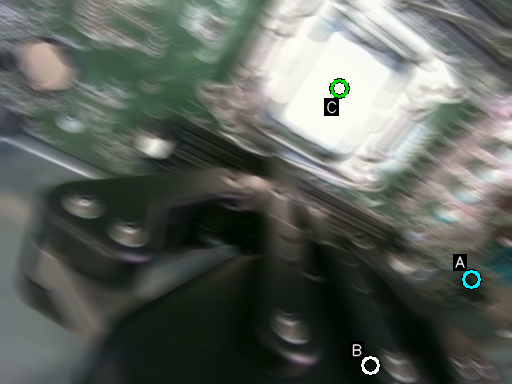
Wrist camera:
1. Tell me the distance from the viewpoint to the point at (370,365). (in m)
0.064
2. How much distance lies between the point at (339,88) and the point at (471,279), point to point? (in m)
0.158
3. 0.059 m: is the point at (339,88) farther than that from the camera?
Yes.
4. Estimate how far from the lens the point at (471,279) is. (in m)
0.201
